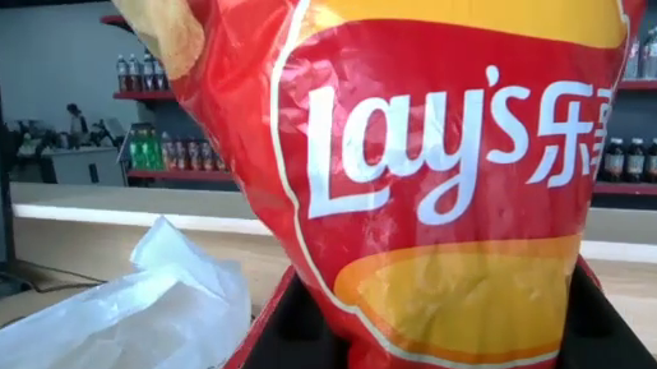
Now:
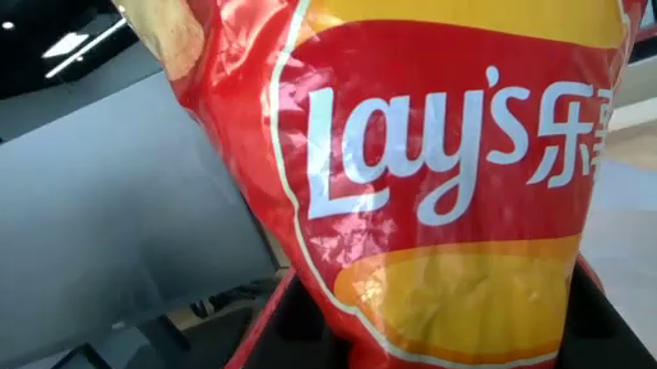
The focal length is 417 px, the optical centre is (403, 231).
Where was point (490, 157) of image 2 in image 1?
moved
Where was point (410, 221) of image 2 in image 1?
moved
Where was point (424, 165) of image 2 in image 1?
moved
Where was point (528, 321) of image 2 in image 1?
moved
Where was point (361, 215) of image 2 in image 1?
moved
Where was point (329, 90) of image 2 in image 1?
moved
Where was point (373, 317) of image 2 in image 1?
moved
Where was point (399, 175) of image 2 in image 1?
moved
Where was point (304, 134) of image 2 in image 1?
moved
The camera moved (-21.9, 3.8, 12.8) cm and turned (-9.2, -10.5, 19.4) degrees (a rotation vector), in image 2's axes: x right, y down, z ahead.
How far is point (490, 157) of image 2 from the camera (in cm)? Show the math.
Same point in image 1: it moved, so can't triangulate
Depth ≈ 6.5 cm
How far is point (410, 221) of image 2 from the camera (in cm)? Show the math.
Same point in image 1: it moved, so can't triangulate
Depth ≈ 6.5 cm
